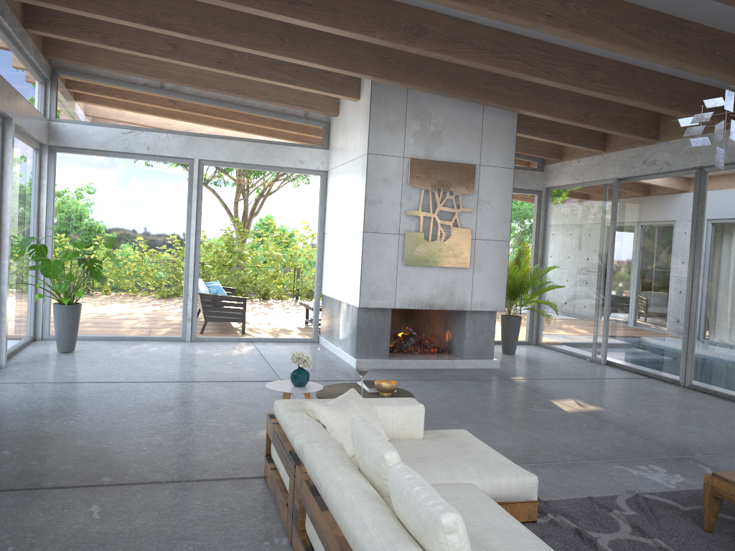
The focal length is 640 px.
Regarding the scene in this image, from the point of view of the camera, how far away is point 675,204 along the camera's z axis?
8287 mm

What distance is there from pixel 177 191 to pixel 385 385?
589 cm

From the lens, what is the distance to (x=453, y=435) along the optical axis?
13.7 feet

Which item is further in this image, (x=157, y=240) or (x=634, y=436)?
(x=157, y=240)

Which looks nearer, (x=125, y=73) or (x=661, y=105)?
(x=661, y=105)

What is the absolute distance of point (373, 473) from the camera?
2.69m

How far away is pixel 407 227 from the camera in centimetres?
807

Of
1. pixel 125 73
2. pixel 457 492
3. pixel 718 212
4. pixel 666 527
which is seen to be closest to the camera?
pixel 457 492

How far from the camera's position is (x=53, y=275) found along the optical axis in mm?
7399

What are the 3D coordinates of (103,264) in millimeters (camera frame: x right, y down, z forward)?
(-3747, -158, 9042)

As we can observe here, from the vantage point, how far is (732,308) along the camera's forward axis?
7373 mm

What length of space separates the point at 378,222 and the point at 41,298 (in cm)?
480

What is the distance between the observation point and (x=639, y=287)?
886 centimetres

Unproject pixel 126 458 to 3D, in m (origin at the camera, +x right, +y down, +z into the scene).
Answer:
(-1.63, 1.23, 4.30)

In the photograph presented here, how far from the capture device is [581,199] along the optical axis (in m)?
10.0

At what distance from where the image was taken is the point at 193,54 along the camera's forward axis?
25.1 ft

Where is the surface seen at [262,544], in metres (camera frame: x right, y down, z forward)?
(-0.52, 1.34, 3.17)

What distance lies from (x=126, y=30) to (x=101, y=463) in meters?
5.32

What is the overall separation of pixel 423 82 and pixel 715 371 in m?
4.86

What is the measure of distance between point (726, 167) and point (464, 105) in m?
3.20

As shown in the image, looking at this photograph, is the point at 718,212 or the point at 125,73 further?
the point at 125,73

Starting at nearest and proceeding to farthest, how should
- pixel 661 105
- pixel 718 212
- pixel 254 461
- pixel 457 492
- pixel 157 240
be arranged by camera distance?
pixel 457 492
pixel 254 461
pixel 661 105
pixel 718 212
pixel 157 240

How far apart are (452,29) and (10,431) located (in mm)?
5181
